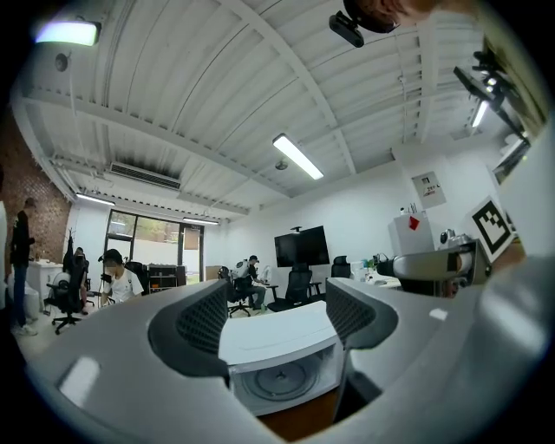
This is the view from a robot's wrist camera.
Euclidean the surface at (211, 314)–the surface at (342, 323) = 79mm
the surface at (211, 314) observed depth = 58mm
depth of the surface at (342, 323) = 65mm
